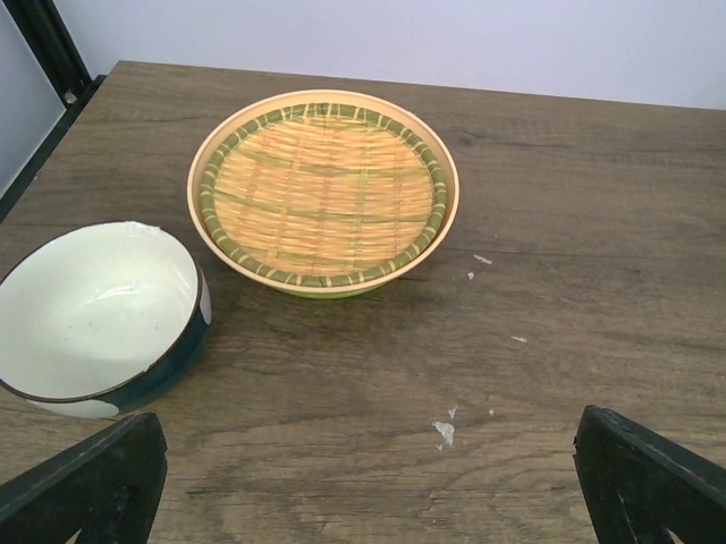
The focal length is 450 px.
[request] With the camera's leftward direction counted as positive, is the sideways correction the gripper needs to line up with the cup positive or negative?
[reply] positive
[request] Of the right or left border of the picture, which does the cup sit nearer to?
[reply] left
